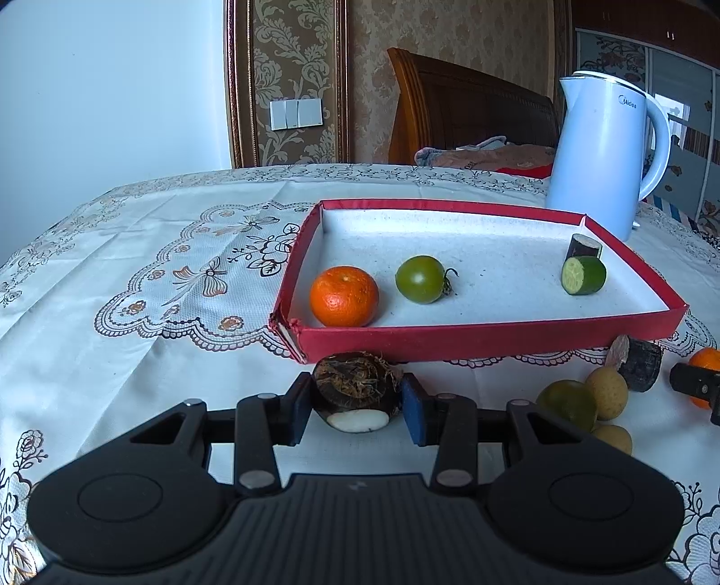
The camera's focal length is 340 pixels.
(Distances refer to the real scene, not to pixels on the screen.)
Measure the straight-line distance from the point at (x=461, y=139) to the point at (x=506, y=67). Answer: 88.3 centimeters
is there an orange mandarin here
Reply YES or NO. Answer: YES
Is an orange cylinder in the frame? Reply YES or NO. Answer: NO
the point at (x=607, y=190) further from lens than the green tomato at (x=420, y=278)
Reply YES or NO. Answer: YES
